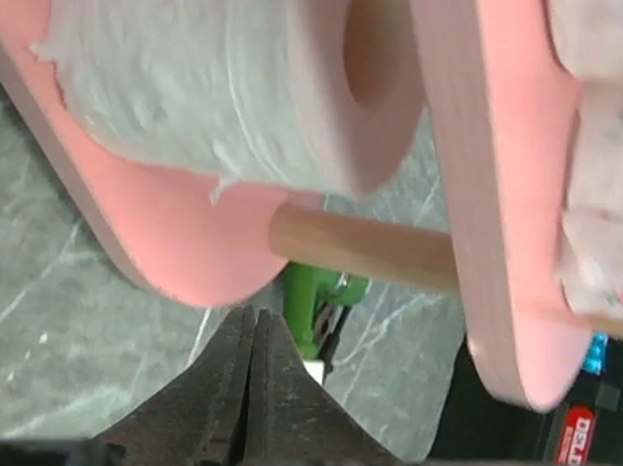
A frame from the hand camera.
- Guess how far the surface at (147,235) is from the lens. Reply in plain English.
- In camera coordinates, the surface at (147,235) has a depth of 11.8 inches.
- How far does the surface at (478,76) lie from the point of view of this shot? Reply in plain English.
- The surface at (478,76) sits 5.7 inches from the camera.
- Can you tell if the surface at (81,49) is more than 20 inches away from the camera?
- no
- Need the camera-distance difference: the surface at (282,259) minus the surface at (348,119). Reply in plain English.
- The additional distance from the camera to the surface at (282,259), beyond the surface at (348,119), is 6.7 inches.
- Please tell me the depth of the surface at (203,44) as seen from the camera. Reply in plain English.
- In this image, the depth of the surface at (203,44) is roughly 8.2 inches.
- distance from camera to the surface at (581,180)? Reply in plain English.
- The camera is separated from the surface at (581,180) by 8.3 inches.
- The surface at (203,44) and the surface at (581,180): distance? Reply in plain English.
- The actual distance between the surface at (203,44) and the surface at (581,180) is close to 4.7 inches.
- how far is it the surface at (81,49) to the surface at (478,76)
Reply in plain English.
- The real-world distance between the surface at (81,49) and the surface at (478,76) is approximately 5.8 inches.
